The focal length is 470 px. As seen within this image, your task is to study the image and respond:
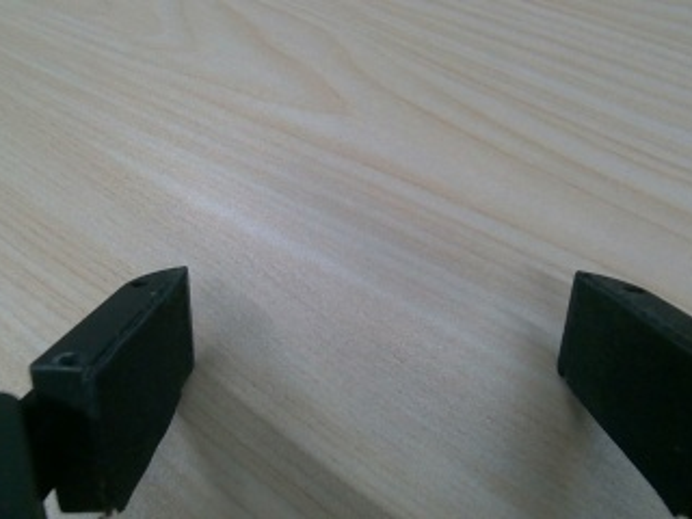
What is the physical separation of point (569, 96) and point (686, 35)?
2.16 inches

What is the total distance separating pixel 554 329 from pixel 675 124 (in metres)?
0.081

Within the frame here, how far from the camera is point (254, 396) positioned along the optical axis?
100mm

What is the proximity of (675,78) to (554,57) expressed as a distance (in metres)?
0.037

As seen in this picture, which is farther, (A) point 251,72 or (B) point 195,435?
(A) point 251,72

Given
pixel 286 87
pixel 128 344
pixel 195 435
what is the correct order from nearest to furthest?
1. pixel 128 344
2. pixel 195 435
3. pixel 286 87

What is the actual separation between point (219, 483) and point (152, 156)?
88 millimetres

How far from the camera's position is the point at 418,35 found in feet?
0.520

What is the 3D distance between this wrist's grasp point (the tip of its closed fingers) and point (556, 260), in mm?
48

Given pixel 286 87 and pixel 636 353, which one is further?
pixel 286 87

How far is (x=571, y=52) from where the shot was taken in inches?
6.13

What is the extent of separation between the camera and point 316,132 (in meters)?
0.136

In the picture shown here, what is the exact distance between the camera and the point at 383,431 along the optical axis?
0.319ft

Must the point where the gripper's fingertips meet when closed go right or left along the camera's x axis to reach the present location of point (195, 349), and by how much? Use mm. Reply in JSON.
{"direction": "left", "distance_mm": 39}

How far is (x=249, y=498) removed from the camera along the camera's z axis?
0.297ft

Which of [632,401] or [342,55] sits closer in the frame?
[632,401]

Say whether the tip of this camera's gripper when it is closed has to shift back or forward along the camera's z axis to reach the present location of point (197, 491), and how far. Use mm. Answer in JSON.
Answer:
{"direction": "back", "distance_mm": 22}

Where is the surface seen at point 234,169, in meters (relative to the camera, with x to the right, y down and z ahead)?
(-0.031, -0.025, 0.129)

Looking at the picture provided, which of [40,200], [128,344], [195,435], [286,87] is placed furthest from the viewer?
[286,87]

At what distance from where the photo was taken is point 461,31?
0.160m

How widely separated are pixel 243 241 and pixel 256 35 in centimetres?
8.1

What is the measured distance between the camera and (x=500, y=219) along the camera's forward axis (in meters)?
0.123

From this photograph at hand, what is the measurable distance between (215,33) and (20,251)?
9.3cm

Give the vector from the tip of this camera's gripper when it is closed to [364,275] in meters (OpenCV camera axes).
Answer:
(-0.001, -0.003, 0.002)

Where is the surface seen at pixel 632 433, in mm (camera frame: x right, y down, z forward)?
(44, 27, 73)

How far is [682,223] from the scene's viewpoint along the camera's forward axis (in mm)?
124

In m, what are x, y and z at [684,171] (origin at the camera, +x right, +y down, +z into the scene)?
(0.093, -0.024, 0.132)
